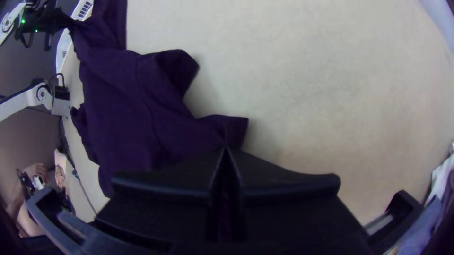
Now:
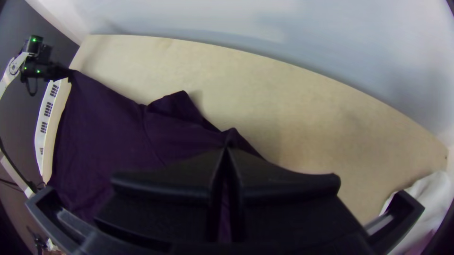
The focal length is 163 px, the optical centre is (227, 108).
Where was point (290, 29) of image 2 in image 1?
out of view
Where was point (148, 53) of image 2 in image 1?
out of view
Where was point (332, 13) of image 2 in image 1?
out of view
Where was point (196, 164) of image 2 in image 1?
on the gripper
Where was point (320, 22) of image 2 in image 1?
out of view
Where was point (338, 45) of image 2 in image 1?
out of view
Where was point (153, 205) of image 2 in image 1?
on the gripper
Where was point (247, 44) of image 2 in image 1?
out of view
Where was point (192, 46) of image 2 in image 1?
out of view
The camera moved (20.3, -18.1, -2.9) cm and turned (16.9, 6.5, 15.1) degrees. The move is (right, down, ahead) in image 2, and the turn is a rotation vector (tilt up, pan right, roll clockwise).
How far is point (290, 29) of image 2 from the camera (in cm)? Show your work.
Match in image 1: out of view, so can't triangulate
Depth by eye ≈ 19.9 cm
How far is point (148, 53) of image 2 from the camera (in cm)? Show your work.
Match in image 1: out of view, so can't triangulate
Depth by eye ≈ 26.0 cm
